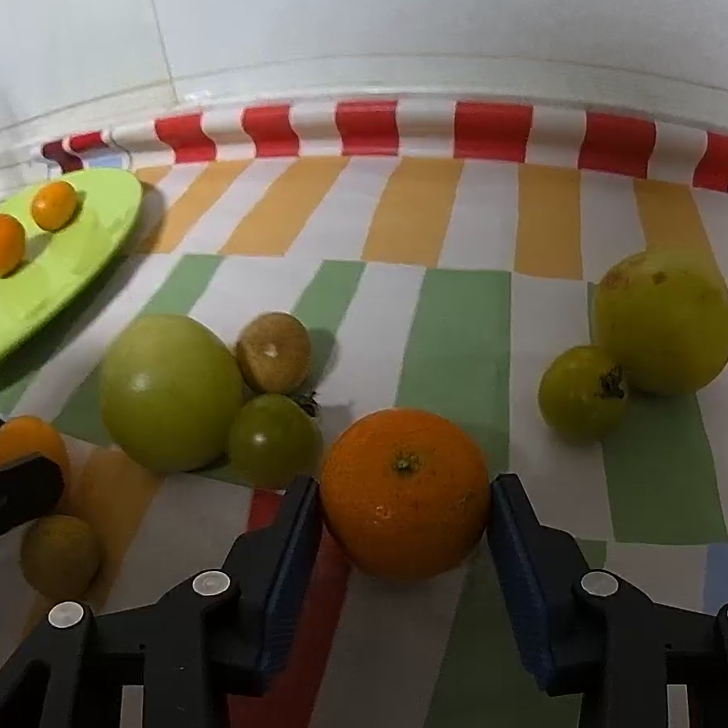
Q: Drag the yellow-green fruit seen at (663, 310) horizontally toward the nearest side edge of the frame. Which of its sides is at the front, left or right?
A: right
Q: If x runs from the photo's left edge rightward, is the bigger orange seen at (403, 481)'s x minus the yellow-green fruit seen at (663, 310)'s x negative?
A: yes
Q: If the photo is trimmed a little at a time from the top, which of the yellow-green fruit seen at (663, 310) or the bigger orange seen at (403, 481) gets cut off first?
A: the yellow-green fruit
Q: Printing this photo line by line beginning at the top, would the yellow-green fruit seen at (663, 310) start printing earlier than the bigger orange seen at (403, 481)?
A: yes
